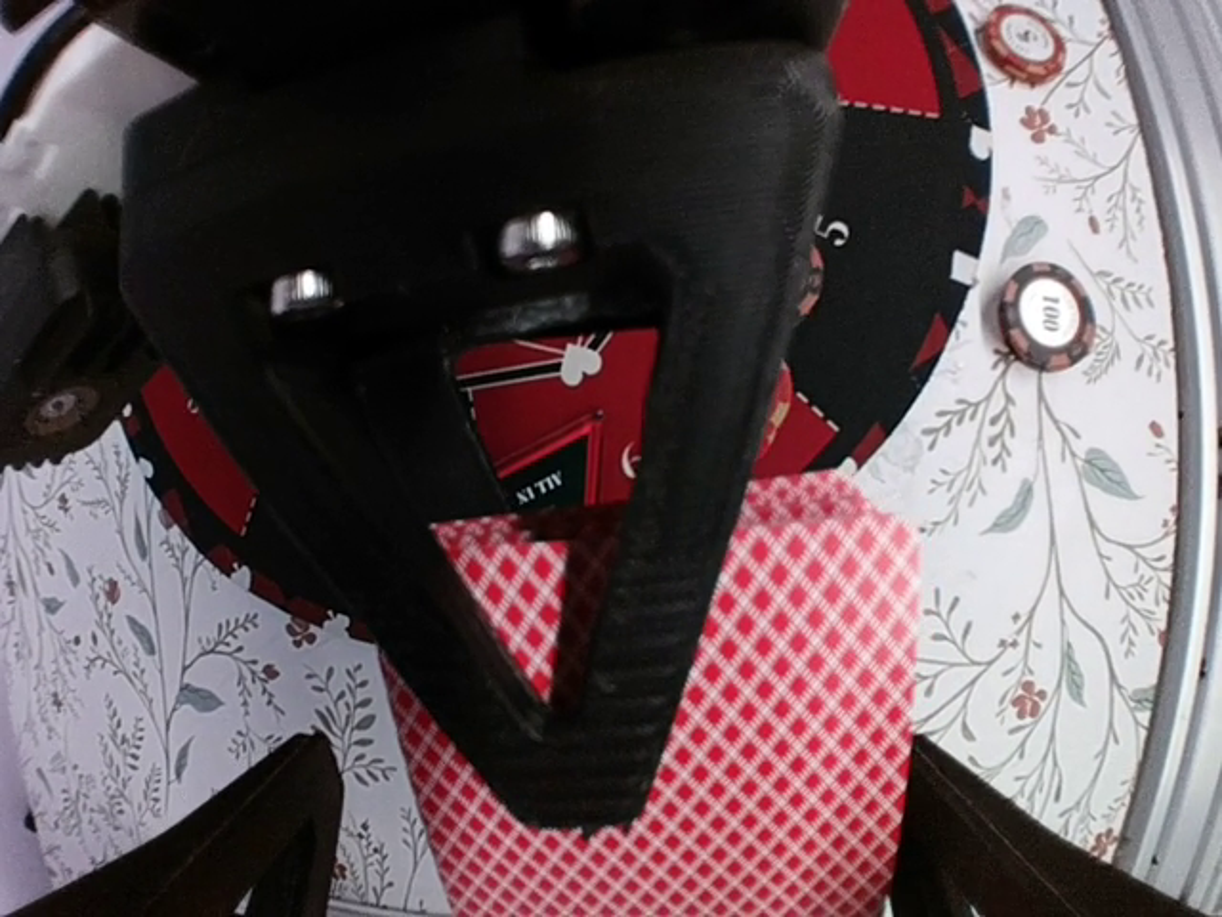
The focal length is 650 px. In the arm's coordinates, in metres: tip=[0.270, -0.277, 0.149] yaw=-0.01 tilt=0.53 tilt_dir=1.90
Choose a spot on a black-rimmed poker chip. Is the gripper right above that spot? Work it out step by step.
Black-rimmed poker chip: at (1051, 325)
Going straight down, the gripper lands at: (607, 778)
Error right in the image ≈ 0.141 m
Error up in the image ≈ 0.101 m
Image right, in the arm's axes = (cos(yaw), sin(yaw)) = (cos(-0.01), sin(-0.01)) = (1.000, -0.010)
Image up, in the arm's axes = (-sin(yaw), cos(yaw)) = (0.010, 1.000)
Move = error right · image right + error up · image up = 0.141 · (1.000, -0.010) + 0.101 · (0.010, 1.000) = (0.142, 0.100) m
Goal = tip + move = (0.270, -0.277) + (0.142, 0.100) = (0.412, -0.177) m
Distance to move = √(0.142² + 0.100²) = 0.174 m
Lined up (within 0.02 m)? 0.174 ≥ 0.02, so no
